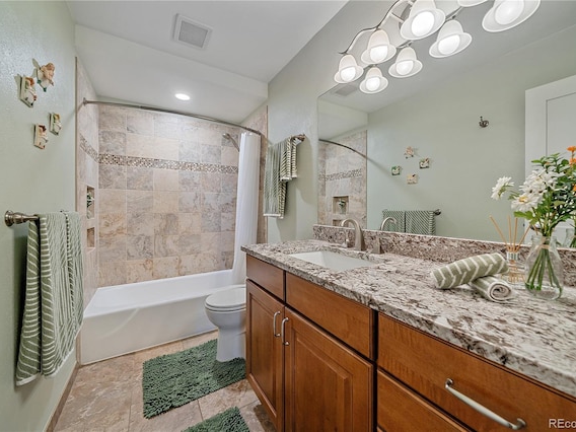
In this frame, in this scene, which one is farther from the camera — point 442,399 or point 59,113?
point 59,113

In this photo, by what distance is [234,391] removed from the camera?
1.45 meters

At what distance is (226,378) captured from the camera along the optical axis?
154 centimetres

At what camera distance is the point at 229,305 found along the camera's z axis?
5.49 ft

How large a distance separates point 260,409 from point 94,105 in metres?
2.93

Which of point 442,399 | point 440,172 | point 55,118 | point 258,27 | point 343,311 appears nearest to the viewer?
point 442,399

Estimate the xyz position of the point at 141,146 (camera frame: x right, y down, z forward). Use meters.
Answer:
(-1.64, -0.78, 2.58)

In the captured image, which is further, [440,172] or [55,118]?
[55,118]

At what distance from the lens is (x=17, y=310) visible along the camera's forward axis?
2.94ft

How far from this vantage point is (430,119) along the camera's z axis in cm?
108

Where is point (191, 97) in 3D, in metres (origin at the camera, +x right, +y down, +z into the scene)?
(-1.00, -1.22, 2.37)

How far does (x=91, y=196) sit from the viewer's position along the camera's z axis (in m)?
2.18

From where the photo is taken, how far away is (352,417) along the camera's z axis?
2.20 feet

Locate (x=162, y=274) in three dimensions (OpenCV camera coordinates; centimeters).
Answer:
(-147, 68, 269)

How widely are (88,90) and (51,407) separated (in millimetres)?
2322

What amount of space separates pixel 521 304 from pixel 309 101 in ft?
5.56

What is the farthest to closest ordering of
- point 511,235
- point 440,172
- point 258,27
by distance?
point 258,27
point 440,172
point 511,235

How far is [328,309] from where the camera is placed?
0.77 m

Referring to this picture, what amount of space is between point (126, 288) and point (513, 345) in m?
2.96

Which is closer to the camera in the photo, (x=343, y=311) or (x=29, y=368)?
(x=343, y=311)

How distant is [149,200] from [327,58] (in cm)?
232

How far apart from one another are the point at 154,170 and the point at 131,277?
47.8 inches

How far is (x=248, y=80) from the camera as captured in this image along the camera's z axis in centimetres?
226
